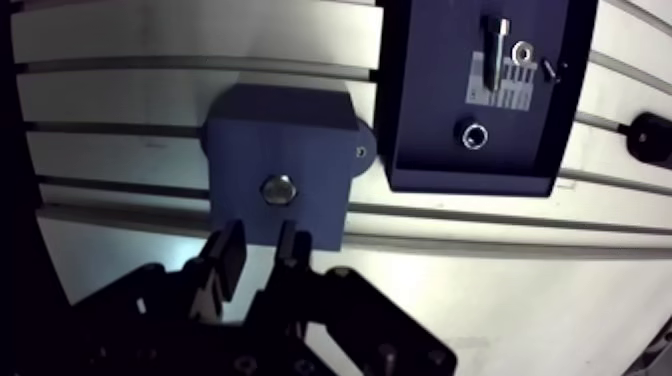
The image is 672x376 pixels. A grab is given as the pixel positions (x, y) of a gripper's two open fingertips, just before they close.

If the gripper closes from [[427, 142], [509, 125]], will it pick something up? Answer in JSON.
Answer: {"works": true}

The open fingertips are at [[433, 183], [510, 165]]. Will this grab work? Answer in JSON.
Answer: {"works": false, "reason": "misses"}

